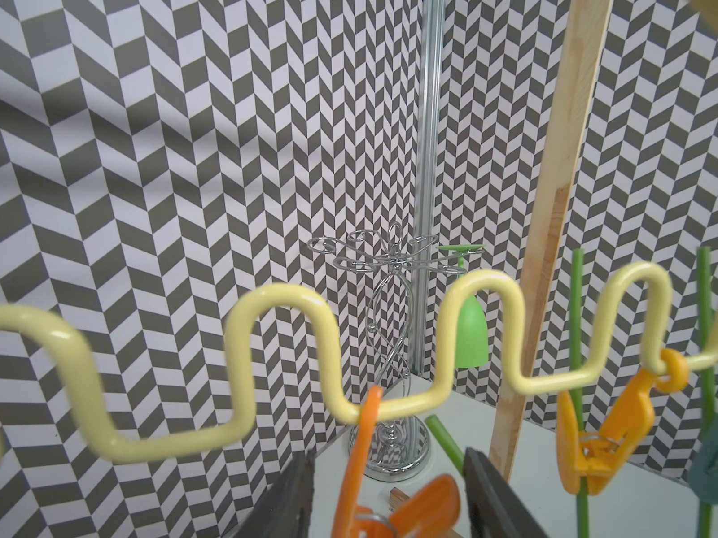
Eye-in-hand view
The z-distance from the camera to the spot at pixel column 580, row 119 is 19.1 cm.
The estimated depth of the spot at pixel column 29, row 515 from the camera is 24.9 cm.
The distance from the spot at pixel column 217, row 349 to the spot at pixel column 36, row 254 is 17.2 cm.
